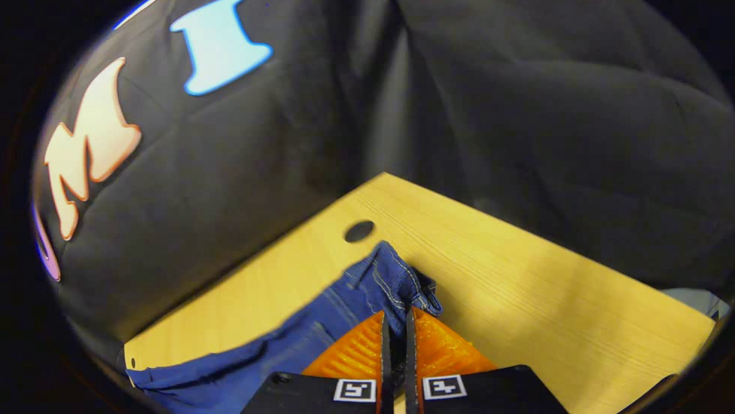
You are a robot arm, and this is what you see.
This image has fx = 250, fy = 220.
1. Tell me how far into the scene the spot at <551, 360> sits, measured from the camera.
Maybe 11.6cm.
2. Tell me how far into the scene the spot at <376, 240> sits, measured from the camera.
Maybe 33.7cm.
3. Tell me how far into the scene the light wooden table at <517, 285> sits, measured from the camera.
Maybe 19.6cm.
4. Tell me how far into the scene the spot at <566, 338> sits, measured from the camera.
Maybe 12.4cm.
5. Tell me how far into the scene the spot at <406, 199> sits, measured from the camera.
Maybe 39.5cm.
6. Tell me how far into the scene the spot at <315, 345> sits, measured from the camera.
Maybe 20.8cm.
